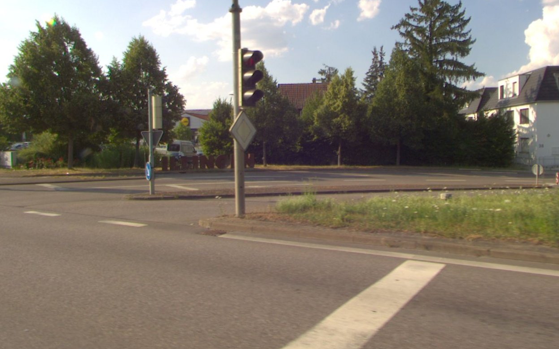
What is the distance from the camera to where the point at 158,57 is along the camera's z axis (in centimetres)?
3254

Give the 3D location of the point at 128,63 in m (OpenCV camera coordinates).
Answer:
(-10.80, -7.67, 31.25)

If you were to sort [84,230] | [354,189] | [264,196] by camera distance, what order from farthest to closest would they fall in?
1. [354,189]
2. [264,196]
3. [84,230]

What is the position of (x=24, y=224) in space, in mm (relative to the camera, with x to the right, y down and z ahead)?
(-5378, 1019, 9488)

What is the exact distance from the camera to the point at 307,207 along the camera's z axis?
9572mm

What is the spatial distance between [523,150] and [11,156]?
158ft

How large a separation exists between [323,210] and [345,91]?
27.6m

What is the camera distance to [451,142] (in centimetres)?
4104

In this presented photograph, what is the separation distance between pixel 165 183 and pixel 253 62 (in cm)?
1434

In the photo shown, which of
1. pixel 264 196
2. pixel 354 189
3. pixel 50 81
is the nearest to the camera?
pixel 264 196

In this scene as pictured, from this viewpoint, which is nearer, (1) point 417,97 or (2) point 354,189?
(2) point 354,189

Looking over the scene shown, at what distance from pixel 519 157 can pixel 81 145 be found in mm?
43637

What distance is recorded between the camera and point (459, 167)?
39.3 meters

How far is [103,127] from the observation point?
30695 millimetres

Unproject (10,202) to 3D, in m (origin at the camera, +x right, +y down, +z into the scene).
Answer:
(-8.14, 0.79, 13.57)

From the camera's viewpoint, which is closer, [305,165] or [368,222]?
[368,222]

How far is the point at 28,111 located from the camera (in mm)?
27315

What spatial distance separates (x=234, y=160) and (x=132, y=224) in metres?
24.4

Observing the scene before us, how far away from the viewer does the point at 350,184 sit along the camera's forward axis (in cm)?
2433

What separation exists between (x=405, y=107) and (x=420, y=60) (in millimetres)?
9739

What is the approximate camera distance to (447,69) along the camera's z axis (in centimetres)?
4350

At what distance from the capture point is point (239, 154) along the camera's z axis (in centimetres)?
3384

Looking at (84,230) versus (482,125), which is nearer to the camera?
(84,230)
